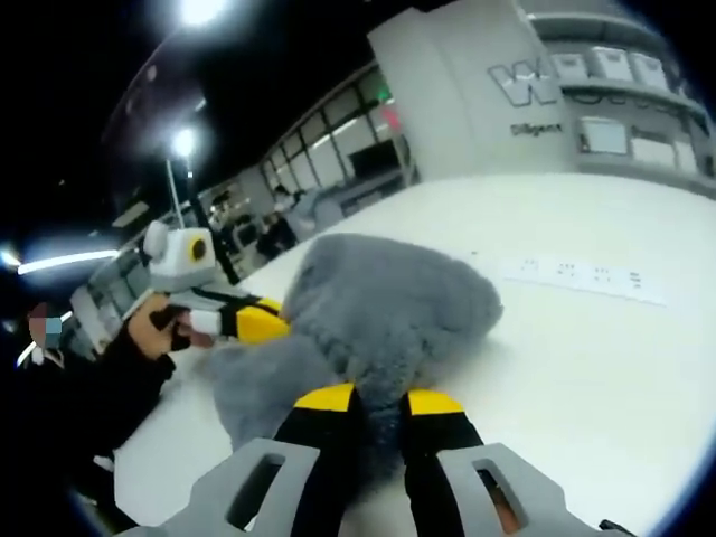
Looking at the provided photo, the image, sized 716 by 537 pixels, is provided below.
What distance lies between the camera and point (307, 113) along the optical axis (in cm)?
366.9

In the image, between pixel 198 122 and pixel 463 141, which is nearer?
pixel 463 141

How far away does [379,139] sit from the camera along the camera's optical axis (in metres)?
3.31

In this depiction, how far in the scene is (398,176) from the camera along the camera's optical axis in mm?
2549

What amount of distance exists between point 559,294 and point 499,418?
136 mm

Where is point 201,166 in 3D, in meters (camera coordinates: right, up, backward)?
(-3.802, 2.504, -3.824)

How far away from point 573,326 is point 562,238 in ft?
0.56

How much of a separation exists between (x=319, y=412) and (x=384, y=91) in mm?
3885

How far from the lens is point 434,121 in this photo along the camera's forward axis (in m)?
2.10

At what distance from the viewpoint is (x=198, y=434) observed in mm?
156

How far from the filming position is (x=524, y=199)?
41.8 cm

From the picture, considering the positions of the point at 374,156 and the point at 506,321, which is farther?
the point at 374,156

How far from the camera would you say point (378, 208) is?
2.570ft

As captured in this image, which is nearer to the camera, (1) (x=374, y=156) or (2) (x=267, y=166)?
(1) (x=374, y=156)

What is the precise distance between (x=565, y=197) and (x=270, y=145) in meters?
6.01

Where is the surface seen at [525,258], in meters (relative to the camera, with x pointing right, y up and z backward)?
(0.184, 0.023, -0.243)

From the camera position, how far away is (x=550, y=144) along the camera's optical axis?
146.9 centimetres
